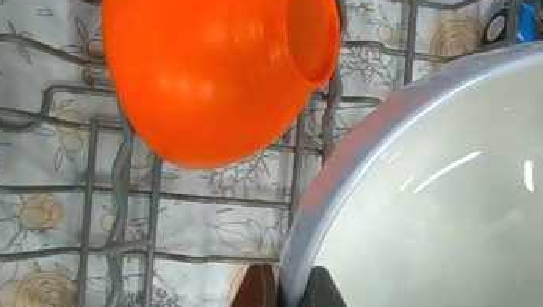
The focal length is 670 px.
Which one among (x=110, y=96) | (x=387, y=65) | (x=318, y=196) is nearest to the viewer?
(x=318, y=196)

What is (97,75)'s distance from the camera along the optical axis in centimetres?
32.3

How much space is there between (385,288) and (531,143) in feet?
0.169

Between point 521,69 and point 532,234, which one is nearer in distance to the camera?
point 521,69

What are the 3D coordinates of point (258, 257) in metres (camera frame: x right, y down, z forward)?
(-0.006, 0.053, 0.338)

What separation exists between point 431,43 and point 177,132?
176 millimetres

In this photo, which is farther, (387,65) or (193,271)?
(387,65)

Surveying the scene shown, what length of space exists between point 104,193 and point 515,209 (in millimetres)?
204

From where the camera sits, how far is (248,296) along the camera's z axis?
11.9cm

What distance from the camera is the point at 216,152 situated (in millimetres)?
272

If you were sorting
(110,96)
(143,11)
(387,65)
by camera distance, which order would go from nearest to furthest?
1. (143,11)
2. (110,96)
3. (387,65)

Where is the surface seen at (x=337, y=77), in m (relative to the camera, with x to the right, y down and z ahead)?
(0.034, -0.039, 0.346)

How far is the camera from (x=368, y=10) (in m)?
0.362

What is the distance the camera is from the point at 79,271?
311 millimetres

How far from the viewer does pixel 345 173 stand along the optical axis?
0.121 m

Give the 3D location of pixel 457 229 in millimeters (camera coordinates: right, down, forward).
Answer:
(49, 20, 174)

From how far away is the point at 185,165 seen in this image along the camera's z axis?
0.278 m

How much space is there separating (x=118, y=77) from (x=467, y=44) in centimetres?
21.4

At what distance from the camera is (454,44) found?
37.6cm

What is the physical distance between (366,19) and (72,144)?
0.538 ft

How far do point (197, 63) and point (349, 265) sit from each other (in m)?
0.112

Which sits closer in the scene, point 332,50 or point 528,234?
point 528,234

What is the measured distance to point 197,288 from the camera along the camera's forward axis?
1.092 feet
